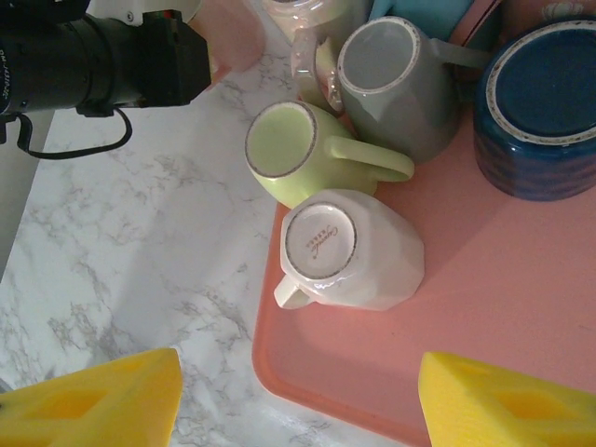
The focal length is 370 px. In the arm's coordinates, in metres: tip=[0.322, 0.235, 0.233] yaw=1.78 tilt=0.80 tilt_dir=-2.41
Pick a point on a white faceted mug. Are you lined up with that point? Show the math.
White faceted mug: pixel (349, 251)
Spot straight below the gripper: (430, 334)
Gap right in the picture ~ -0.024 m
Gap up in the picture ~ 0.048 m
Picture right, in the arm's axes = (cos(yaw), sin(yaw)) = (cos(1.78), sin(1.78)) = (-0.208, 0.978)
Picture up, in the arm's axes = (-sin(yaw), cos(yaw)) = (-0.978, -0.208)
Move = gap right * picture right + gap up * picture up = -0.024 * (-0.208, 0.978) + 0.048 * (-0.978, -0.208) = (-0.042, -0.033) m
Target = tip + move = (0.322, 0.235) + (-0.042, -0.033) = (0.280, 0.202) m
Distance to move = sqrt((-0.042)**2 + (-0.033)**2) = 0.053 m
Lined up (within 0.02 m)? 0.053 >= 0.02, so no
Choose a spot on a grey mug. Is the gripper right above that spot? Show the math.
Grey mug: pixel (396, 84)
Spot straight below the gripper: (430, 334)
Gap right in the picture ~ 0.008 m, after correcting for the viewing angle (in raw pixels, the point is left of the landing spot)
Gap up in the picture ~ 0.149 m
Picture right, in the arm's axes = (cos(yaw), sin(yaw)) = (cos(1.78), sin(1.78)) = (-0.208, 0.978)
Picture up, in the arm's axes = (-sin(yaw), cos(yaw)) = (-0.978, -0.208)
Move = gap right * picture right + gap up * picture up = 0.008 * (-0.208, 0.978) + 0.149 * (-0.978, -0.208) = (-0.147, -0.023) m
Target = tip + move = (0.322, 0.235) + (-0.147, -0.023) = (0.175, 0.212) m
Distance to move = sqrt((-0.147)**2 + (-0.023)**2) = 0.149 m
Lined up (within 0.02 m)? 0.149 >= 0.02, so no
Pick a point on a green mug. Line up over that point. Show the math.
Green mug: pixel (284, 149)
Spot straight below the gripper: (430, 334)
Gap right in the picture ~ -0.069 m
Gap up in the picture ~ 0.123 m
Picture right, in the arm's axes = (cos(yaw), sin(yaw)) = (cos(1.78), sin(1.78)) = (-0.208, 0.978)
Picture up, in the arm's axes = (-sin(yaw), cos(yaw)) = (-0.978, -0.208)
Move = gap right * picture right + gap up * picture up = -0.069 * (-0.208, 0.978) + 0.123 * (-0.978, -0.208) = (-0.106, -0.093) m
Target = tip + move = (0.322, 0.235) + (-0.106, -0.093) = (0.216, 0.142) m
Distance to move = sqrt((-0.106)**2 + (-0.093)**2) = 0.141 m
Lined up before the move (within 0.02 m)? 0.141 >= 0.02, so no
